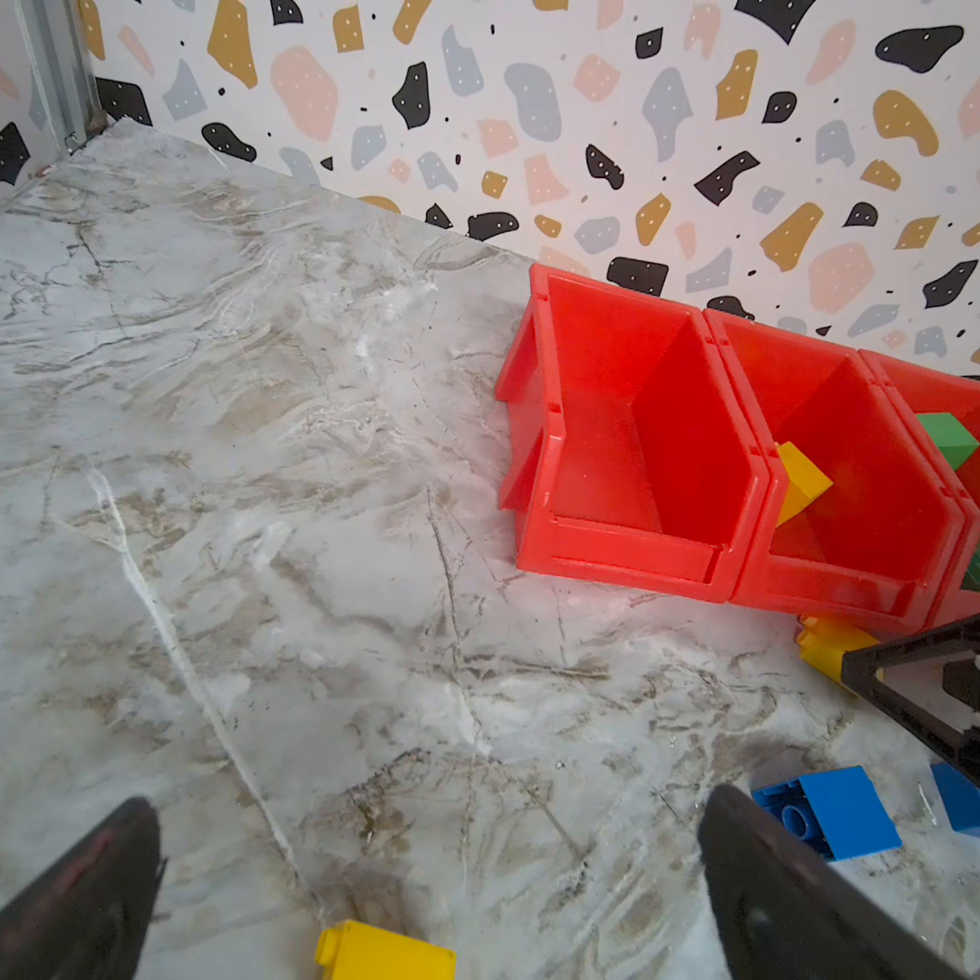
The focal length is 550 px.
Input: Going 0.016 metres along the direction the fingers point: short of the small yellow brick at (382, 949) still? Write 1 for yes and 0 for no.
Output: 1
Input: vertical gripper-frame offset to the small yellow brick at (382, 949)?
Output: 0.108 metres down relative to the gripper axis.
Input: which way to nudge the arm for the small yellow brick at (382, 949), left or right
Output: Left for the small yellow brick at (382, 949).
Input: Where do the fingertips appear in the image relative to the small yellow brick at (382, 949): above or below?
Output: The fingertips appear above the small yellow brick at (382, 949) in the image.
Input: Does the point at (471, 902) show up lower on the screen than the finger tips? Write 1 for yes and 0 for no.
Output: 1.
